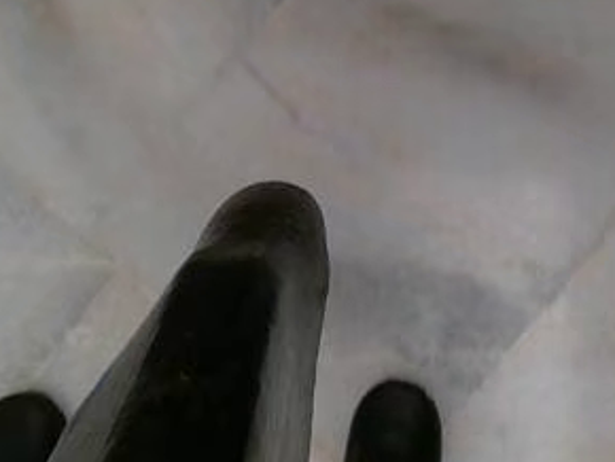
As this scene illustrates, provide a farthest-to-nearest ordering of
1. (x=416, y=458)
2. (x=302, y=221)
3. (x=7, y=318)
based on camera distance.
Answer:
1. (x=7, y=318)
2. (x=416, y=458)
3. (x=302, y=221)

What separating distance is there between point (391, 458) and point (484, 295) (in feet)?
0.460

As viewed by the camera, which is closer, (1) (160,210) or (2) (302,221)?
(2) (302,221)

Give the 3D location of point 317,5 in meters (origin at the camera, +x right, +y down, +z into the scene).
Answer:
(0.009, -0.188, 0.702)

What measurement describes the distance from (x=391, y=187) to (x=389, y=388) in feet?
0.511

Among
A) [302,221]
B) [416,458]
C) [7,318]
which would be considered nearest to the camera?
[302,221]

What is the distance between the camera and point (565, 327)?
0.652 meters

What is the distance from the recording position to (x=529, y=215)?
0.661 meters

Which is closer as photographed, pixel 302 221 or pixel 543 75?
pixel 302 221

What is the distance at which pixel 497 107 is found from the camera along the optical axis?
0.671 meters

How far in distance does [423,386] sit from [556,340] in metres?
0.109

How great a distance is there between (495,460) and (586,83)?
0.993 feet

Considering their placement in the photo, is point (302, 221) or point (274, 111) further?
point (274, 111)

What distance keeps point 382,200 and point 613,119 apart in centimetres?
19.5

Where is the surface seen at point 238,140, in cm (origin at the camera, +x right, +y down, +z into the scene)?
(-5.5, -7.4, 70.5)

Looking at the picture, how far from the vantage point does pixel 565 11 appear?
26.27 inches

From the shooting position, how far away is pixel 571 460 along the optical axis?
2.119ft

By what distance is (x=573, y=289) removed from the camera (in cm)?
65.2

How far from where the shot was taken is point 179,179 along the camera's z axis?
2.335 ft

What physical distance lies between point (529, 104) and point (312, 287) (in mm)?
611

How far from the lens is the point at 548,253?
657mm

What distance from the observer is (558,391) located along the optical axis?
65.0 cm

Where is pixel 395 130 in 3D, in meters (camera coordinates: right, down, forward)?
(0.072, -0.081, 0.684)
